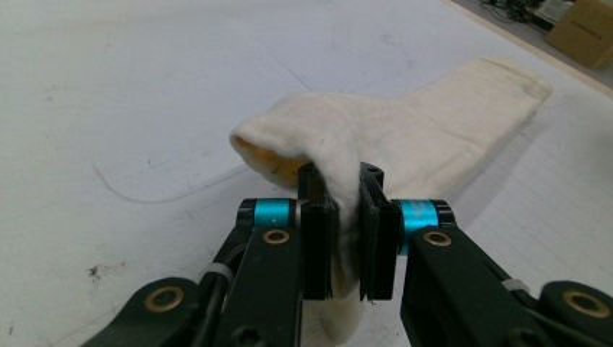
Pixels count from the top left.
(1) What's the distance to the spot at (99, 185) from the camera position?
Solution: It's 15 centimetres away.
(2) What's the z-distance of the spot at (148, 99) from the camera?
Solution: That's 19 centimetres.
(3) Determine the distance from the spot at (324, 323) to the spot at (373, 22).
Solution: Around 33 centimetres.
